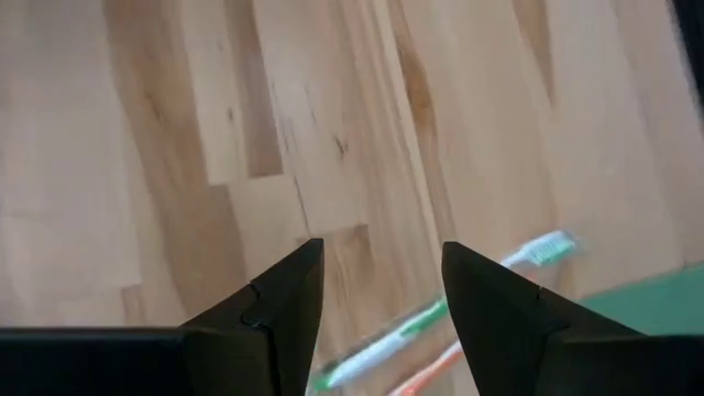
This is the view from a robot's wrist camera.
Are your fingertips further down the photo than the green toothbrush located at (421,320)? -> no
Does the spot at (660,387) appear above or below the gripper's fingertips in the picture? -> below
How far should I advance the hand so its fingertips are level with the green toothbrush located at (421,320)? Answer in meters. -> 0.084 m
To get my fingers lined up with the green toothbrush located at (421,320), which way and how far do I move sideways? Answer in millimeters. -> 31 mm right
